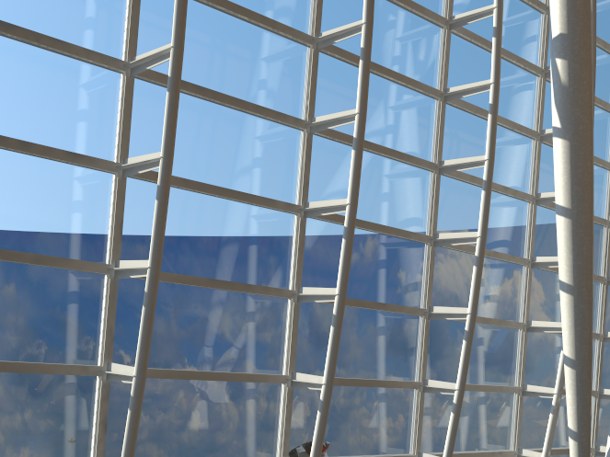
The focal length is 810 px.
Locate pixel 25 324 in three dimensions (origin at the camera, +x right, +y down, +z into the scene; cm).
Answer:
(-287, 97, 818)

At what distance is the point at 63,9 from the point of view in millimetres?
8767

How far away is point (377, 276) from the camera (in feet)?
38.7

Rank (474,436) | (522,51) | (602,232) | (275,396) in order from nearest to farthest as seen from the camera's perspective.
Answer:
(275,396) → (474,436) → (522,51) → (602,232)

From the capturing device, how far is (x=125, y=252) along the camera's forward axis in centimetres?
904

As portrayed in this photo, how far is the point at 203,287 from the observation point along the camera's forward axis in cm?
971

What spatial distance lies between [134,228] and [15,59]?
2.11 meters

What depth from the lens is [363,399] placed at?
11.5 m

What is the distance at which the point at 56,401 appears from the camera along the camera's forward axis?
8332 mm

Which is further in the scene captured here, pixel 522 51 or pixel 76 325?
pixel 522 51

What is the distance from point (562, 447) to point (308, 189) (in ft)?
25.7

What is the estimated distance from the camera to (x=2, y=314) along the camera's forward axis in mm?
8025

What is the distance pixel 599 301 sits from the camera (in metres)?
16.1

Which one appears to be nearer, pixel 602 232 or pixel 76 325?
pixel 76 325

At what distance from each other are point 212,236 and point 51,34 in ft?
9.31

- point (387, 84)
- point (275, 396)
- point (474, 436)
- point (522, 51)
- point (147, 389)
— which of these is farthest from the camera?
point (522, 51)

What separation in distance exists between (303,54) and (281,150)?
1.34m

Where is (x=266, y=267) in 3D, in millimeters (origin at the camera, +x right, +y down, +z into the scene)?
(-496, 497, 10398)

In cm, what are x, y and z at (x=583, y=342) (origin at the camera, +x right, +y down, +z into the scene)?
(419, 172, 1223)

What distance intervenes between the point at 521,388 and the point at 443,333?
2.30 m

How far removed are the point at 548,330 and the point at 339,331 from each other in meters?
5.43

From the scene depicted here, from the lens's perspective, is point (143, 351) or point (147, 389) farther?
point (147, 389)

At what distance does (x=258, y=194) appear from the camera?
34.1 feet
